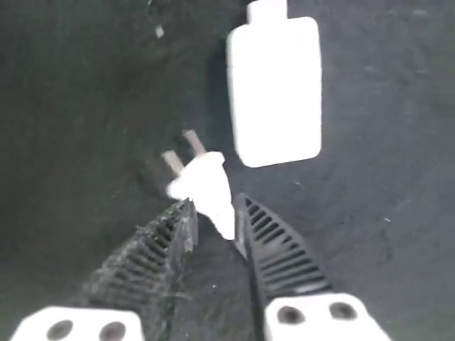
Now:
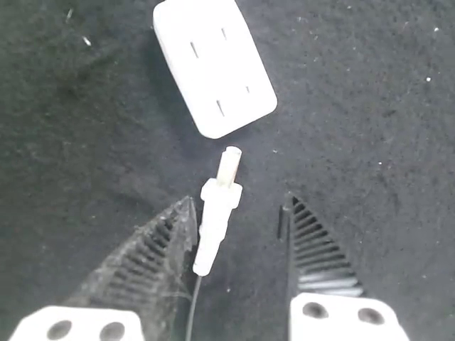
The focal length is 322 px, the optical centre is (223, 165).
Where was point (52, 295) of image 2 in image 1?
[59, 250]
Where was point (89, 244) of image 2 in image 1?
[105, 216]
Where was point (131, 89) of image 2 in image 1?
[186, 90]
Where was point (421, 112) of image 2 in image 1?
[443, 187]
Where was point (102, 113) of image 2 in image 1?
[152, 104]
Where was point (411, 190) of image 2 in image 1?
[403, 250]
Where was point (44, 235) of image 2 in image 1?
[67, 198]
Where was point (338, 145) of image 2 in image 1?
[356, 194]
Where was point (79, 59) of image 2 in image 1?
[146, 47]
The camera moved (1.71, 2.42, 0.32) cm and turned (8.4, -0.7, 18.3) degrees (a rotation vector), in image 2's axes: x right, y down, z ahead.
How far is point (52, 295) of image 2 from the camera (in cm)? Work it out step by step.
In image 1: (59, 250)
Lens distortion: small
With the camera's turn undone = (59, 250) rotated by (-8.4, 0.7, -18.3) degrees = (98, 352)
Disparity in y = 352 - 295 = 57 px
Pixels from centre = 352 - 165 = 187 px
Depth = (focal length * move down - pixels from centre * move ahead) / disparity = (322 * 2.42 - 187 * 0.32) / 57 = (779.24 - 59.84) / 57 = 719.4 / 57 = 12.6 cm
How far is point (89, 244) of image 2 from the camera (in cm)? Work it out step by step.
In image 1: (105, 216)
Lens distortion: small
With the camera's turn undone = (105, 216) rotated by (-8.4, 0.7, -18.3) degrees = (135, 301)
Disparity in y = 301 - 244 = 57 px
Pixels from centre = 301 - 165 = 136 px
Depth = (focal length * move down - pixels from centre * move ahead) / disparity = (322 * 2.42 - 136 * 0.32) / 57 = (779.24 - 43.52) / 57 = 735.72 / 57 = 12.9 cm
